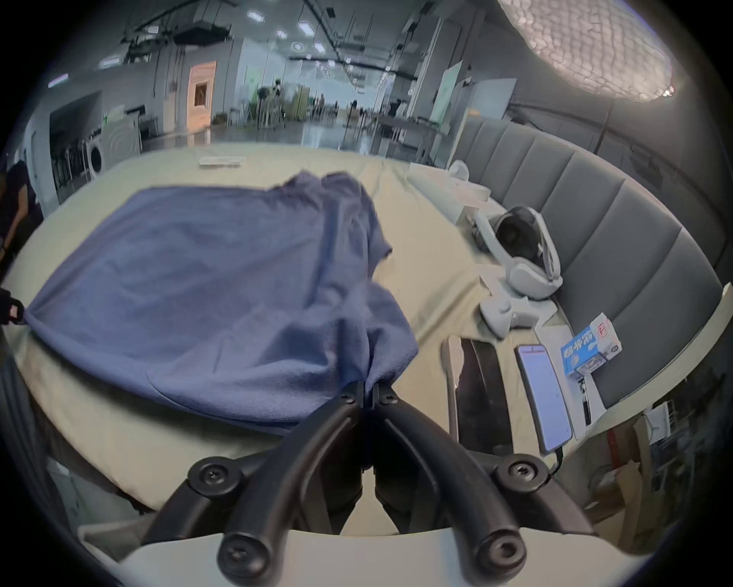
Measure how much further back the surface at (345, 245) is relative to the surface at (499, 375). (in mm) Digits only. 74
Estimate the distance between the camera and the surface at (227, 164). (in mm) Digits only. 499
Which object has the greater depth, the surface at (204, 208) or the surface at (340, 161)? surface at (340, 161)
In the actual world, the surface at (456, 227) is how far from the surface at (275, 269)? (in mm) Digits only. 427
